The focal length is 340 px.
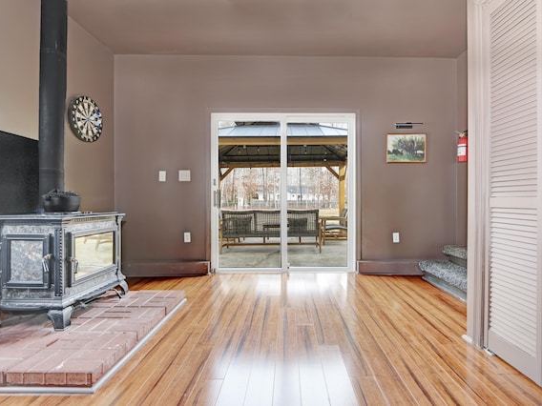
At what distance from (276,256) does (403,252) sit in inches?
65.0

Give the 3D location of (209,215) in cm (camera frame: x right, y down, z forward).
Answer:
(-77, 16, 433)

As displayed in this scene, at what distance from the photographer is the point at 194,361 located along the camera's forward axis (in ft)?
6.56

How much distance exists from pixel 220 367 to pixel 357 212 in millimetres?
2889

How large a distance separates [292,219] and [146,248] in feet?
6.23

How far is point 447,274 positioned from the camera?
3.45 m

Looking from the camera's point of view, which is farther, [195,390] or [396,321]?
[396,321]

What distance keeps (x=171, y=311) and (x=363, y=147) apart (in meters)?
2.95

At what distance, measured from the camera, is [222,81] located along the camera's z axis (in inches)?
170

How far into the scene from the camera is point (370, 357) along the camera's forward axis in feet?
6.58

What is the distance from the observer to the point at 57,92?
2.72 meters

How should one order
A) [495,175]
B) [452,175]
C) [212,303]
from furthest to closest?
[452,175], [212,303], [495,175]

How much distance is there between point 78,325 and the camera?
236 centimetres

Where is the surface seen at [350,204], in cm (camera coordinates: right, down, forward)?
(105, 2, 442)

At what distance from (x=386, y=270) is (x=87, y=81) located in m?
4.11

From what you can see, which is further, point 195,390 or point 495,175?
point 495,175

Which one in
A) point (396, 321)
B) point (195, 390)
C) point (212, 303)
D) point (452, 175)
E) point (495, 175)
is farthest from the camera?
point (452, 175)

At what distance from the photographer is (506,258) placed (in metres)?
1.96

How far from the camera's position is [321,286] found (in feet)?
12.0

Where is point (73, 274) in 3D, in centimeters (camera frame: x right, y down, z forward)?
(-133, 48, 236)

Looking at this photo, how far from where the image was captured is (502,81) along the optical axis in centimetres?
198

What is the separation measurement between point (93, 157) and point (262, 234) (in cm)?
220

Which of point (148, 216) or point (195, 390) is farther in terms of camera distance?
point (148, 216)
